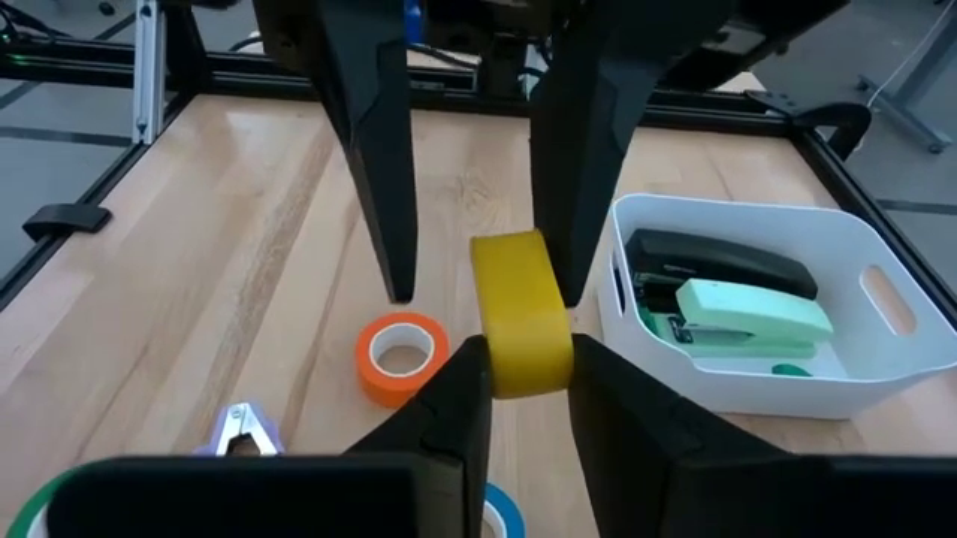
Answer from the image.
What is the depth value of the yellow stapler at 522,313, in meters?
0.100 m

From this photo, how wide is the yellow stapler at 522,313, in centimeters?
1.7 cm

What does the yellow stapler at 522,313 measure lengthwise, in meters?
0.036 m

